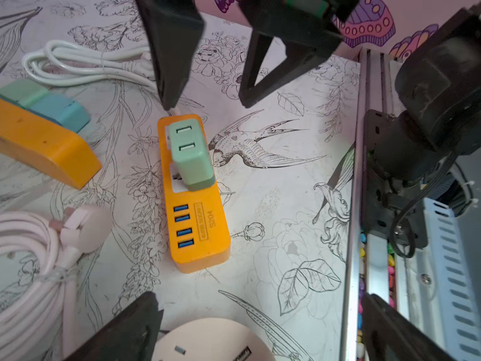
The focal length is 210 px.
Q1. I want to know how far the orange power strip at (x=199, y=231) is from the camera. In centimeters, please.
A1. About 18.1 cm.

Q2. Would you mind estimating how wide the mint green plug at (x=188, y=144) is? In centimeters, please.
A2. Around 2.8 cm across.

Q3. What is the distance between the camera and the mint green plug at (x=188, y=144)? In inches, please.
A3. Roughly 6.6 in from the viewpoint.

